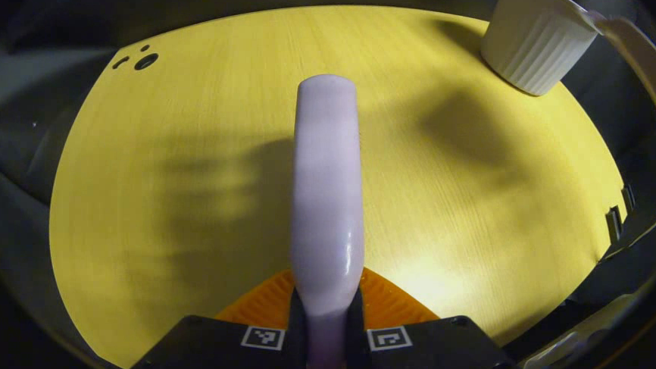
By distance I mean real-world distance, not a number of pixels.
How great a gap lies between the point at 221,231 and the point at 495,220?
27.5cm

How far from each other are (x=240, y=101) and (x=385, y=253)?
0.247m

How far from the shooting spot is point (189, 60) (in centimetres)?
28.8

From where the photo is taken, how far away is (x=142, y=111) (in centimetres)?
24.5

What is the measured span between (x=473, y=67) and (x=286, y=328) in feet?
1.532

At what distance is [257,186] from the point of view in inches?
8.67

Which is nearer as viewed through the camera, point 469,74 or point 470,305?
point 470,305

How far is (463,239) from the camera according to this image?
8.21 inches

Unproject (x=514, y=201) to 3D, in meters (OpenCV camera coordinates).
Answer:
(0.220, 0.030, 0.224)

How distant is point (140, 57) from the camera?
0.289 metres

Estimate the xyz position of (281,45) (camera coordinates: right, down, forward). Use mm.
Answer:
(-72, -243, 312)

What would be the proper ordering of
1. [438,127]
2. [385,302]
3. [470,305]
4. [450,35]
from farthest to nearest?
[450,35], [438,127], [470,305], [385,302]

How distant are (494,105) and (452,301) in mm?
307

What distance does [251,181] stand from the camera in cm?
22.2

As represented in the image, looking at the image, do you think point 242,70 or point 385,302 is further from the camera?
point 242,70

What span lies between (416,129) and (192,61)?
0.344 meters

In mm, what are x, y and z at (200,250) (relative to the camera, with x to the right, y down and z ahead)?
(-113, 70, 190)

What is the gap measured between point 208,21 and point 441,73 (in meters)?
0.450

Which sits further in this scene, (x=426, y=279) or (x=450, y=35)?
(x=450, y=35)

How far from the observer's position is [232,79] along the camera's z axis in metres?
0.277

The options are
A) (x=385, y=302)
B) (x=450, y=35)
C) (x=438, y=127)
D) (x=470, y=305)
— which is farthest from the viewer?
(x=450, y=35)

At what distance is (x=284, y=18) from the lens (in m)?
0.345

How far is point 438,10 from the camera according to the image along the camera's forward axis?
1.319ft
